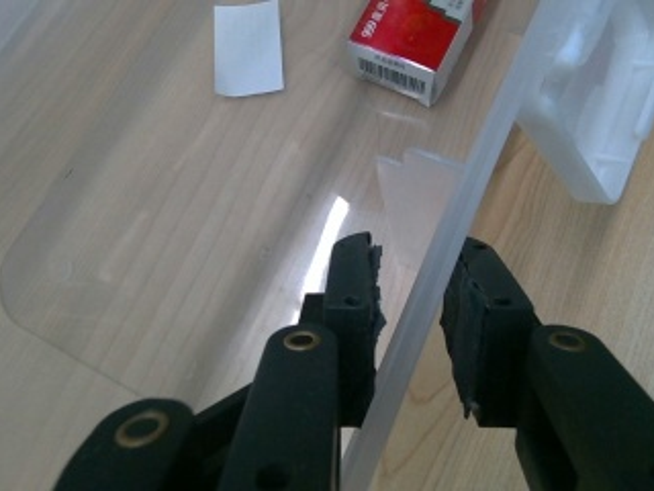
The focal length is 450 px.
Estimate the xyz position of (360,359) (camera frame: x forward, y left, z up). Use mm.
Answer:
(76, -6, -19)

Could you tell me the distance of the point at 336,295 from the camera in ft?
0.263

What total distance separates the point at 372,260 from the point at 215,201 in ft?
0.396

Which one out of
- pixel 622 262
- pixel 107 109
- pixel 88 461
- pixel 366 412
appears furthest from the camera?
pixel 107 109

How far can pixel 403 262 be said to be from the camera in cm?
17.6

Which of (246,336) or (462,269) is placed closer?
(462,269)

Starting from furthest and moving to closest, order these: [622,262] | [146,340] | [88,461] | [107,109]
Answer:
1. [107,109]
2. [146,340]
3. [622,262]
4. [88,461]

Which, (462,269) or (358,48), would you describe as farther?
(358,48)

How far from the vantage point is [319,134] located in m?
0.200

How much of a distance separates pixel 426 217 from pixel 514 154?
48 mm

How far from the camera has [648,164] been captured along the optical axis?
0.171 m

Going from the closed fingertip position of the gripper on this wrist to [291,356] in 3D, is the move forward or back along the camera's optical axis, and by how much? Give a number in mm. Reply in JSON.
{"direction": "back", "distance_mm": 44}

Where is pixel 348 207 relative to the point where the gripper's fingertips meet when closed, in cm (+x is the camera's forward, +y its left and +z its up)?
(7.6, 1.0, 2.4)

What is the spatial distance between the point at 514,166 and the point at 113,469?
174 millimetres

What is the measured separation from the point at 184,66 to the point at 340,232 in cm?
11.7

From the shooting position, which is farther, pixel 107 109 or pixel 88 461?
pixel 107 109

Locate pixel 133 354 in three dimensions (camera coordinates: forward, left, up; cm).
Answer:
(18.5, 7.7, -4.4)

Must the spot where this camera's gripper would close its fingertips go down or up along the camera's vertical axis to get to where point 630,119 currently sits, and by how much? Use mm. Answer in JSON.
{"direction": "up", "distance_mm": 41}

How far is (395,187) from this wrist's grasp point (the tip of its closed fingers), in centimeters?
8.0

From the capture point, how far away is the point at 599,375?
5.9 cm

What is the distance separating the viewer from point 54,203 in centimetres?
21.3

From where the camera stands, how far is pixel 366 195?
18.8cm

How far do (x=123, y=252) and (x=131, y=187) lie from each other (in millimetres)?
31

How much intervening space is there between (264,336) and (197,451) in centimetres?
11.8

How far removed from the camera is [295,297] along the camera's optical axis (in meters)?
0.181

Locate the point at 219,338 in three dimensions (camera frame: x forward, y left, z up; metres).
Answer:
(0.181, 0.042, -0.037)

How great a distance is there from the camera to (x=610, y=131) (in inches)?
4.24
